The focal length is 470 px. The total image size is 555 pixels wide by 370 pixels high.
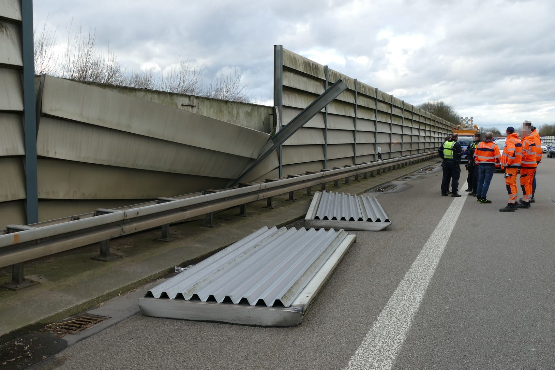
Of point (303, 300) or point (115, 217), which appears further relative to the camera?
point (115, 217)

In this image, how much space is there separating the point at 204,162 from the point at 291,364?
5.09 metres

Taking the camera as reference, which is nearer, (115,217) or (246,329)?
(246,329)

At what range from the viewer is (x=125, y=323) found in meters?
4.03

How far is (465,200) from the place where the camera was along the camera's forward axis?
12.7 meters

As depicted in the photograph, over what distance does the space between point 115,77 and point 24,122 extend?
155 inches

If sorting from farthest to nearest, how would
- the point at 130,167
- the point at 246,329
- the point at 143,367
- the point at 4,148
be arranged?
1. the point at 130,167
2. the point at 4,148
3. the point at 246,329
4. the point at 143,367

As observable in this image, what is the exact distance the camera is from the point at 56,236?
15.3 ft

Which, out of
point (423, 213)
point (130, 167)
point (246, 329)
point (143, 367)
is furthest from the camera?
point (423, 213)

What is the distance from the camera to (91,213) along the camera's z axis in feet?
18.3

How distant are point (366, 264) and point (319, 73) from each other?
8.48 metres

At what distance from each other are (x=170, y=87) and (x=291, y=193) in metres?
3.69

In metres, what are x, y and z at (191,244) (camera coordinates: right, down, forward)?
(-1.22, 0.85, 6.64)

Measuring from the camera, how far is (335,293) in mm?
4835

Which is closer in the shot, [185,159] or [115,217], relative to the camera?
[115,217]

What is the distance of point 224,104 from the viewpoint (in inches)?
369

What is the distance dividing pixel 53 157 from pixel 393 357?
436 centimetres

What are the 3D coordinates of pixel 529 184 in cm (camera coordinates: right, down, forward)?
(591, -1, 1113)

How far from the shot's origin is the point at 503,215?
1007 centimetres

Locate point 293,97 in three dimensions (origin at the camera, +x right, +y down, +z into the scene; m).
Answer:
(0.40, -2.17, 11.61)

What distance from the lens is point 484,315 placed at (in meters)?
4.18

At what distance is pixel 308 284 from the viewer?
466 centimetres

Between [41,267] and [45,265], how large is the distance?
0.27ft
